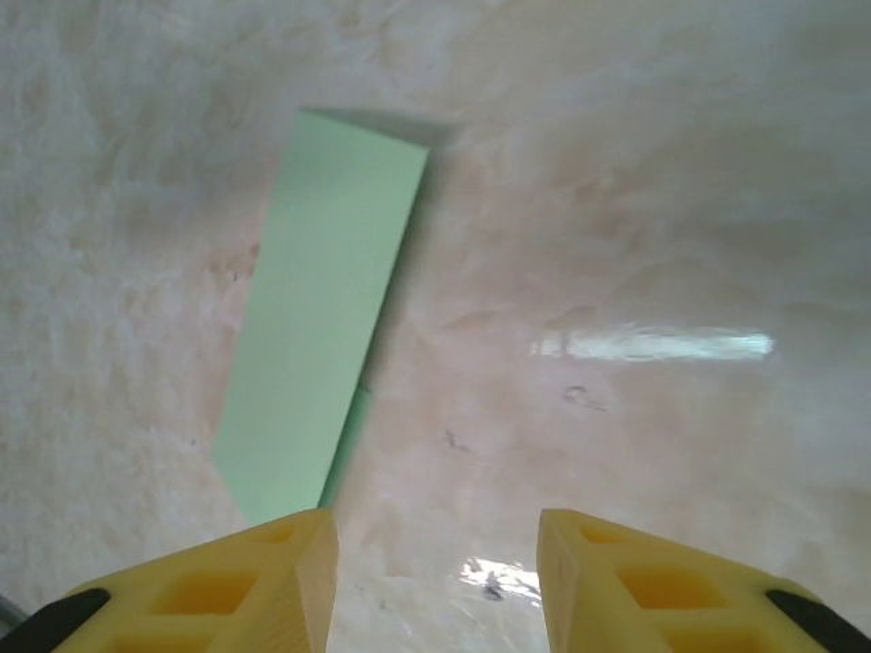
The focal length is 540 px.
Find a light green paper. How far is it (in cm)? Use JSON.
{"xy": [346, 184], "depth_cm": 23.1}
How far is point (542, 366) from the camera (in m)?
0.18
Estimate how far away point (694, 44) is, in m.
0.15
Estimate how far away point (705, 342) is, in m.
0.15
